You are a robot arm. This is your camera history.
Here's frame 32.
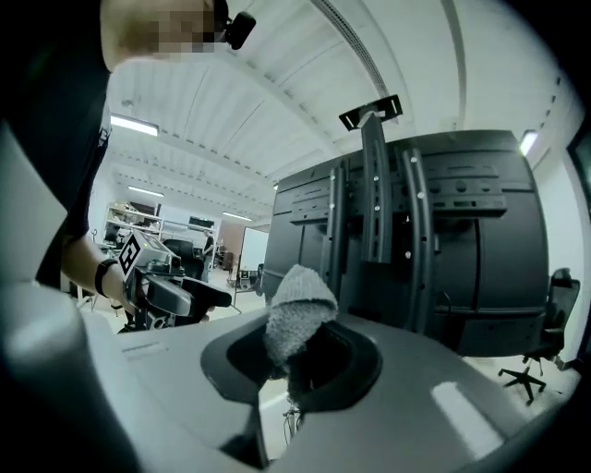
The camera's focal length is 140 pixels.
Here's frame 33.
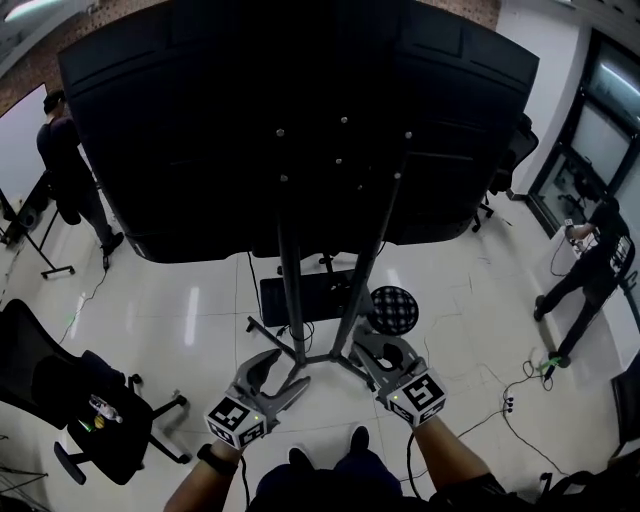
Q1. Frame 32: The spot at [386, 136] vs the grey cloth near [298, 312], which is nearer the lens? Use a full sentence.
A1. Of the spot at [386, 136] and the grey cloth near [298, 312], nearest the camera position is the grey cloth near [298, 312].

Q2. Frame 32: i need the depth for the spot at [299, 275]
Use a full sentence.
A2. Along the camera's viewing axis, the spot at [299, 275] is 9.8 cm out.

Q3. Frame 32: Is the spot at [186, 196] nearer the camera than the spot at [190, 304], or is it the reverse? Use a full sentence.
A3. Of the spot at [186, 196] and the spot at [190, 304], nearest the camera position is the spot at [190, 304].

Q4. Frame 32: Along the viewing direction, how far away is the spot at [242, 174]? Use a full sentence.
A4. The spot at [242, 174] appears at a camera distance of 270.4 cm.

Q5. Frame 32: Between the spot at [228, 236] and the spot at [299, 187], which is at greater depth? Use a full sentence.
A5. Between the spot at [228, 236] and the spot at [299, 187], the more distant from the lens is the spot at [228, 236].

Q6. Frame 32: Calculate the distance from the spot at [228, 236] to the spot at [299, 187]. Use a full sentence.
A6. Between the spot at [228, 236] and the spot at [299, 187], the distance is 537.8 cm.

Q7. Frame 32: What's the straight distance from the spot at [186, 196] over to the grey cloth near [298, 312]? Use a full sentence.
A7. Between the spot at [186, 196] and the grey cloth near [298, 312], the distance is 589.1 cm.

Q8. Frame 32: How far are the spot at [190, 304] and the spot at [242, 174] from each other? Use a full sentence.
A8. The direct distance between the spot at [190, 304] and the spot at [242, 174] works out to 311.7 cm.

